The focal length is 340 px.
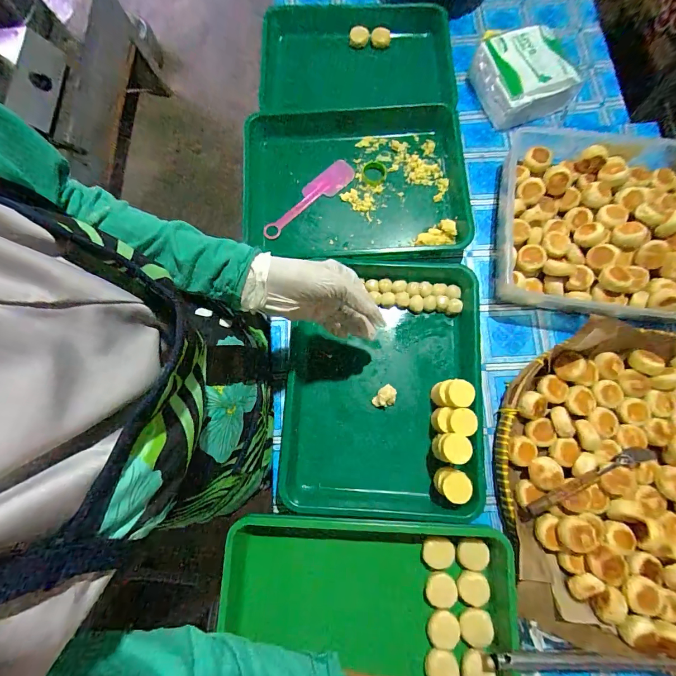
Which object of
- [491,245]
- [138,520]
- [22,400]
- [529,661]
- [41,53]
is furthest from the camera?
[41,53]

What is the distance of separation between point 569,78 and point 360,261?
0.49 m

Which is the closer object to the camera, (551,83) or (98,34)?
(551,83)

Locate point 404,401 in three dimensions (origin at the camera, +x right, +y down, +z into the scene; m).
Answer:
(0.101, 0.096, 0.523)

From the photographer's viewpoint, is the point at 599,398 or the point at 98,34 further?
the point at 98,34

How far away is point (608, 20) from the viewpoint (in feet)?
3.23

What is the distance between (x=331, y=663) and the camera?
34.6 centimetres

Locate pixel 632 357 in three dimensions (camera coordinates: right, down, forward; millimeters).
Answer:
(431, 29, 504)

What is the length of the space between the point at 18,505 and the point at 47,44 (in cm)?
140.4

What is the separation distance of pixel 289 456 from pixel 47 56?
1.33 m

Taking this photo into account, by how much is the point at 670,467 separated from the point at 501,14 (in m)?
0.87

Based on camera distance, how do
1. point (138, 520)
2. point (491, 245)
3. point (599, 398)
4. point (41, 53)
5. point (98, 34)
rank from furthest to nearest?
point (98, 34) → point (41, 53) → point (491, 245) → point (599, 398) → point (138, 520)

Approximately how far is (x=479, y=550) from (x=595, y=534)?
5.79 inches

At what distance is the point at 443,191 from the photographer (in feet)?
1.90

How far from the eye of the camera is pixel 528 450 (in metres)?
0.48

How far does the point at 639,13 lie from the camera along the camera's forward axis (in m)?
0.94

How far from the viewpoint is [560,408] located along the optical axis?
48.4 centimetres

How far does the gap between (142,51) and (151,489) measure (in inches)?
69.28

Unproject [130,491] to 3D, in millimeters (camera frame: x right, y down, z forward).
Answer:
(-110, 82, 183)

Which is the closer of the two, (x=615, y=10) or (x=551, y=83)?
(x=551, y=83)

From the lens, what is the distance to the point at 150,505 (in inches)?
7.71

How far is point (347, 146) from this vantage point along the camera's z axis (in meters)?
0.60

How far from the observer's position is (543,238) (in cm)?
51.3
